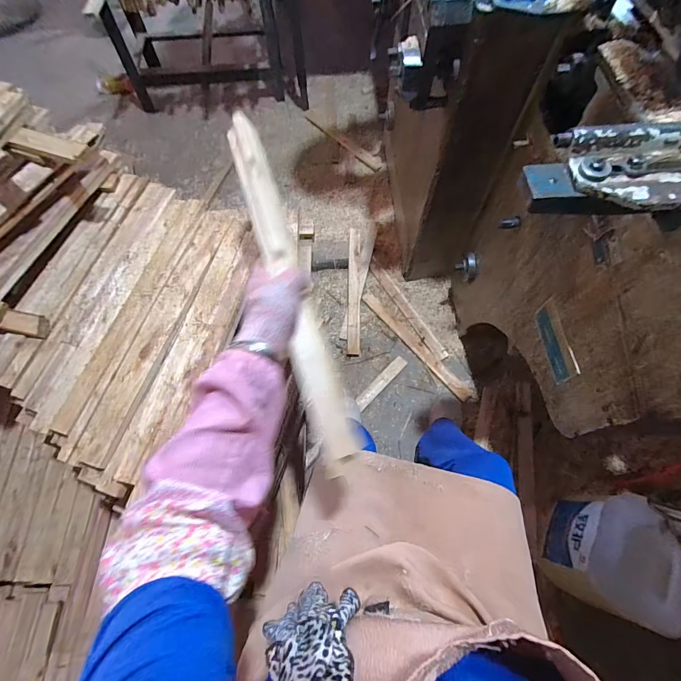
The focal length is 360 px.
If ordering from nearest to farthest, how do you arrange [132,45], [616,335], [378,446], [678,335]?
[678,335], [616,335], [378,446], [132,45]

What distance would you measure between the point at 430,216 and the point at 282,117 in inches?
38.01

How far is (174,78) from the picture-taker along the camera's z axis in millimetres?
1545

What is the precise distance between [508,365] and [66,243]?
4.012 feet

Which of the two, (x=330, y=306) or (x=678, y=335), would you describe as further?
(x=330, y=306)

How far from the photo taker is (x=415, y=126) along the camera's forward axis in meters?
0.998

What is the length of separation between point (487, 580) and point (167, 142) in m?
1.844

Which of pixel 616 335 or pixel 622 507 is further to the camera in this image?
pixel 622 507

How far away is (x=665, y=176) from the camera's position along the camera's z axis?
0.419 meters

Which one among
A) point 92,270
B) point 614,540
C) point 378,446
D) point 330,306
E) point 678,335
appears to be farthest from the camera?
point 330,306

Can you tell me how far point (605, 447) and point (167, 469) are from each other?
3.740 ft

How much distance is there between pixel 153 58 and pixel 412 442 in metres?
1.896

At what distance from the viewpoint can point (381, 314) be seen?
1.250 metres

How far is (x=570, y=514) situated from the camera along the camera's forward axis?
88.7cm

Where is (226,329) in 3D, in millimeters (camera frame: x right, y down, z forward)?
(-187, -19, 592)

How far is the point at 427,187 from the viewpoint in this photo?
0.927 metres

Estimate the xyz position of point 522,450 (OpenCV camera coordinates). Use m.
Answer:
(0.535, 0.324, 1.058)

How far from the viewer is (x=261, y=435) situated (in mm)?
385

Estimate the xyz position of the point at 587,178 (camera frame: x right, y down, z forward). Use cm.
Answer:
(28.9, -18.9, 41.9)

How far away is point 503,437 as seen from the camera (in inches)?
42.45

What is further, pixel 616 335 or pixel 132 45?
pixel 132 45

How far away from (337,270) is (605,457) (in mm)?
1010

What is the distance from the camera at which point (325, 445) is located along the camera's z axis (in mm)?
422
